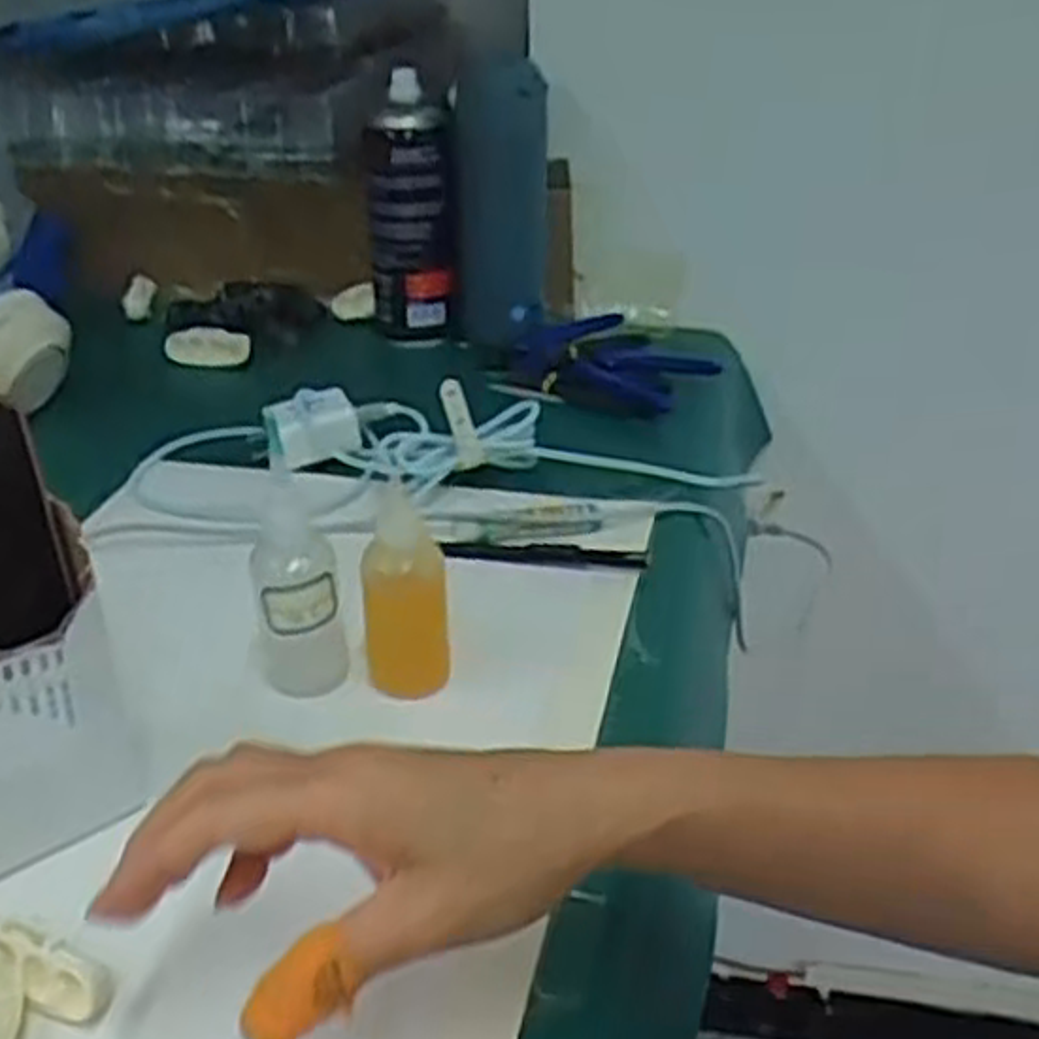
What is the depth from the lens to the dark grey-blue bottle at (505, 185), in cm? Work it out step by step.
Opposite edges: (499, 55), (497, 349)
True size parallel to the image plane ≈ 20.9 cm
Apparent size = √((499 − 497)² + (349 − 55)²) = 294 px
Focal length ≈ 1220 px
Distance from the camera = focal length × true size / apparent size = 1220 × 20.9 / 294 = 86.7 cm
